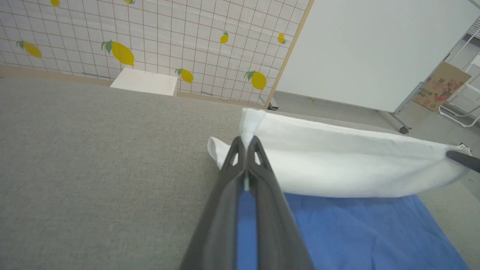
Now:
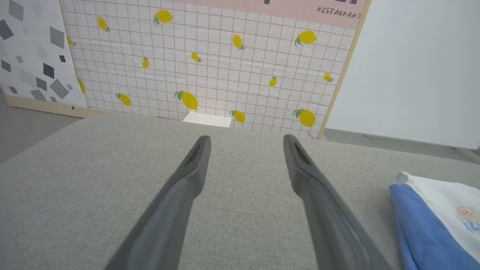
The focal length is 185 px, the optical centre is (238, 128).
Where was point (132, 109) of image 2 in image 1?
[45, 62]
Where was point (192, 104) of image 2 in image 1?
[127, 59]
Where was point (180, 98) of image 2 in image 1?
[109, 50]
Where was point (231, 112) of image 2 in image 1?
[177, 71]
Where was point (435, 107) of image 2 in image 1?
[368, 75]
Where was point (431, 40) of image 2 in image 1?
[378, 9]
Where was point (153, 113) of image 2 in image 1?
[74, 68]
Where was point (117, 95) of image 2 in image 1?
[19, 43]
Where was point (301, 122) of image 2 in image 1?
[253, 84]
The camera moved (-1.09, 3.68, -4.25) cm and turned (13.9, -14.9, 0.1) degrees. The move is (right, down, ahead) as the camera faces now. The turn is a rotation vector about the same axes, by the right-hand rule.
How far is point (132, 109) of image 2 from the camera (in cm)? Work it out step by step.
Match in image 1: (45, 62)
Lens distortion: too large to triangulate
Estimated depth ≈ 99.5 cm
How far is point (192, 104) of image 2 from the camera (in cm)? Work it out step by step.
Match in image 1: (127, 59)
Lens distortion: small
With the camera's turn undone = (127, 59) rotated by (-13.9, 14.9, -0.1) degrees = (189, 112)
Disparity in y = 112 - 104 = 8 px, too small to triangulate
Estimated depth ≈ 95.0 cm
